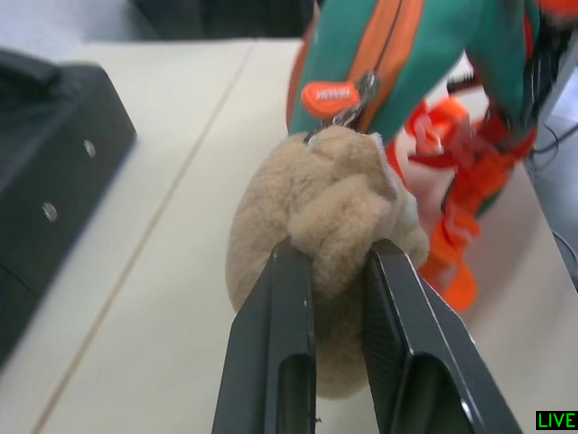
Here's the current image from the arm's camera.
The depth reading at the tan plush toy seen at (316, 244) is 8 cm.
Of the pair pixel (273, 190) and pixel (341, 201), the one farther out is pixel (273, 190).
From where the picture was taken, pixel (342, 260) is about 8 cm away.
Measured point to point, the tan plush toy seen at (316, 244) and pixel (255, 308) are 2 cm apart.
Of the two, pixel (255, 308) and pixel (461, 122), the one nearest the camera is pixel (255, 308).
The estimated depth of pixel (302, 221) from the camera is 8 cm.
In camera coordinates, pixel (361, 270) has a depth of 8 cm.
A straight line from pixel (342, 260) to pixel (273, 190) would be 4 cm long.
